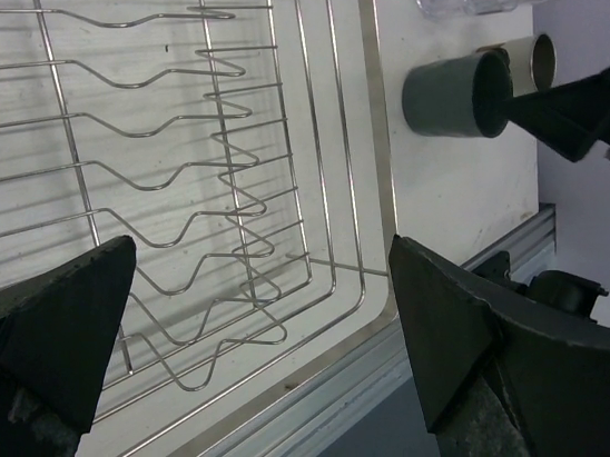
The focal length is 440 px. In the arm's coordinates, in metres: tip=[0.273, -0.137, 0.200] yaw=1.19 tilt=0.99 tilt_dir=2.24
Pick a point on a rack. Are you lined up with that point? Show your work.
Rack: at (110, 92)
Going straight down, the gripper lands at: (99, 221)
Gap right in the image ≈ 0.006 m
Gap up in the image ≈ 0.089 m
Image right, in the arm's axes = (cos(yaw), sin(yaw)) = (cos(1.19), sin(1.19)) = (0.372, 0.928)
Image up, in the arm's axes = (-sin(yaw), cos(yaw)) = (-0.928, 0.372)
Move = gap right * image right + gap up * image up = 0.006 * (0.372, 0.928) + 0.089 * (-0.928, 0.372) = (-0.080, 0.039) m
New position = tip + move = (0.273, -0.137) + (-0.080, 0.039) = (0.193, -0.098) m
Distance to move = sqrt((-0.080)^2 + 0.039^2) = 0.089 m
Lined up (within 0.02 m)? 0.089 >= 0.02, so no
